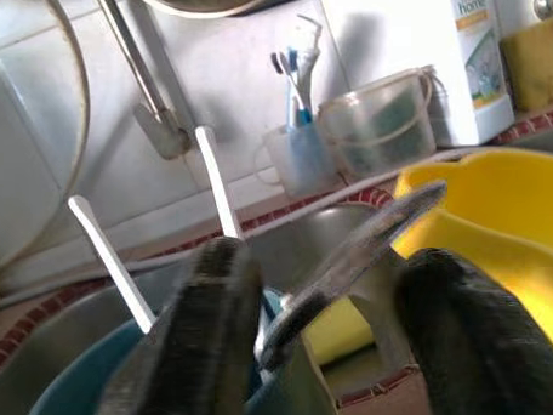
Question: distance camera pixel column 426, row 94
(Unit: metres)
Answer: 0.508

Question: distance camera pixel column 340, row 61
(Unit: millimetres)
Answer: 591

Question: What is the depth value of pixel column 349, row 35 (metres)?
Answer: 0.583

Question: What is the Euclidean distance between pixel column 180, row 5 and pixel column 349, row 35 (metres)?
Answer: 0.197

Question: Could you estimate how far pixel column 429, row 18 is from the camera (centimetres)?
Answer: 49.6

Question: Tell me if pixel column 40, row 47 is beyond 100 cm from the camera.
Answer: No

